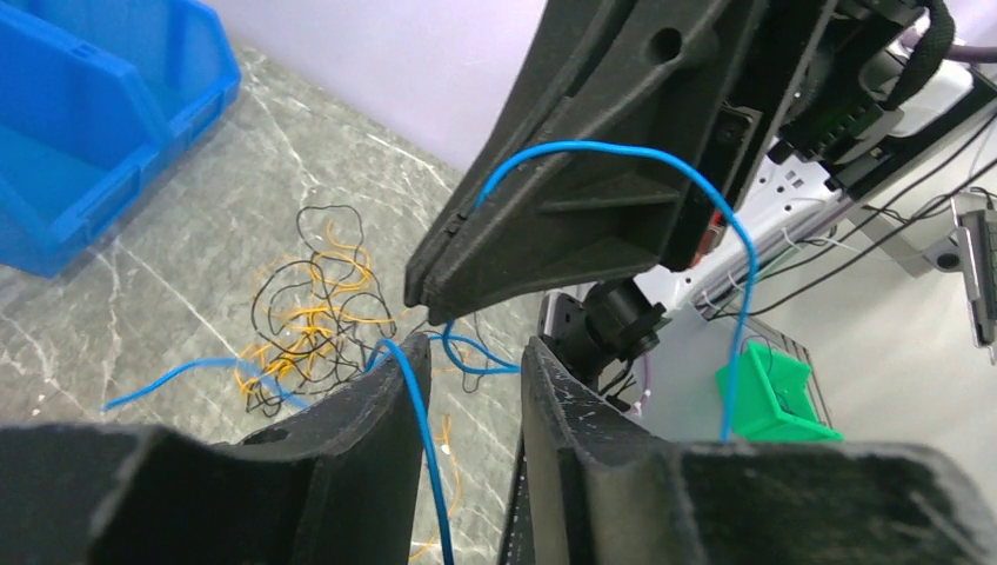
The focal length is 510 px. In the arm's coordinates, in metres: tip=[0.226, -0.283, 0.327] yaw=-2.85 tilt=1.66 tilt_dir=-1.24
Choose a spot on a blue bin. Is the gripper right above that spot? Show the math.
Blue bin: pixel (119, 70)
Going straight down, the gripper lands at: (476, 345)
Error right in the image ≈ -0.248 m
Error up in the image ≈ 0.316 m
Image right, in the arm's axes = (cos(yaw), sin(yaw)) = (cos(-2.85), sin(-2.85)) = (-0.958, -0.287)
Image up, in the arm's axes = (-sin(yaw), cos(yaw)) = (0.287, -0.958)
Move = error right × image right + error up × image up = -0.248 × (-0.958, -0.287) + 0.316 × (0.287, -0.958) = (0.328, -0.232) m
Target = tip + move = (0.226, -0.283) + (0.328, -0.232) = (0.554, -0.515) m
Distance to move = √(0.328² + (-0.232)²) = 0.402 m
Lined up (within 0.02 m)? 0.402 ≥ 0.02, so no
